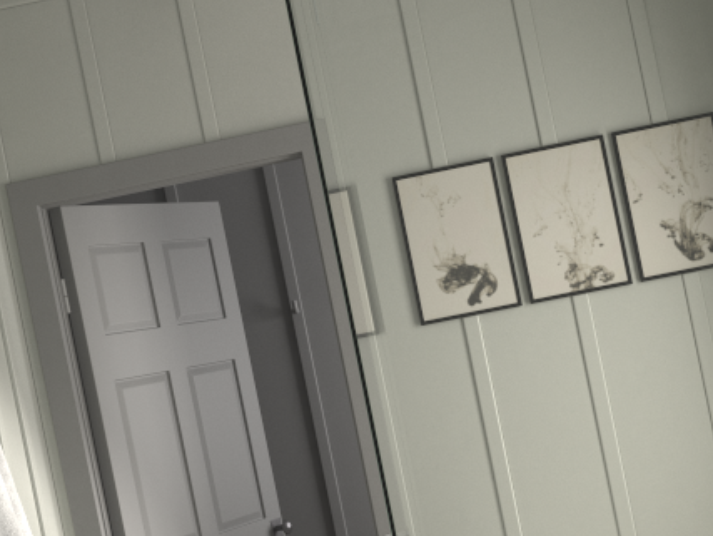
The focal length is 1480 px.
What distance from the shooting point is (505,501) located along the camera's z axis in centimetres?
163

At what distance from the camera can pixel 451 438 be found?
5.36 feet

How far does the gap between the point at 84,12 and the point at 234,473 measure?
1.63 m

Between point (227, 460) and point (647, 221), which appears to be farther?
point (227, 460)

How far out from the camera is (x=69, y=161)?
4.59 m

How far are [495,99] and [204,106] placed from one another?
3010 millimetres

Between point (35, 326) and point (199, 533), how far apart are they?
902 mm

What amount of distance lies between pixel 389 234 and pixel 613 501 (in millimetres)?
385

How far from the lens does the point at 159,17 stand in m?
4.60

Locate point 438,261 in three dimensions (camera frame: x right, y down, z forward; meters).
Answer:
(0.09, -0.01, 1.64)

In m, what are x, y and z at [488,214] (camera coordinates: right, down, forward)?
(0.15, -0.06, 1.64)

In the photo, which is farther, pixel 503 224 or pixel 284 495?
pixel 284 495

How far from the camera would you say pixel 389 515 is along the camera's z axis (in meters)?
1.63

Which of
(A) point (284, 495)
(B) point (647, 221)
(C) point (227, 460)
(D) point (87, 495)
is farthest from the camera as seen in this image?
(A) point (284, 495)

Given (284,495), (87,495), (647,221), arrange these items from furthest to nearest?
(284,495) → (87,495) → (647,221)

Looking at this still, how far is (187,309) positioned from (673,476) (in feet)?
11.7

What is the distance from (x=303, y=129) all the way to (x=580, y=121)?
294 centimetres

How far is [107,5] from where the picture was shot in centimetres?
461

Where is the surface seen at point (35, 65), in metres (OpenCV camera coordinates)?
(-0.99, -0.63, 4.61)

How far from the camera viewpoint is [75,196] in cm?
457

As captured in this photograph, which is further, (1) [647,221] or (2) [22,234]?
(2) [22,234]

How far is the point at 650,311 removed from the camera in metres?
1.63

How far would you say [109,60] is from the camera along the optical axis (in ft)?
15.1
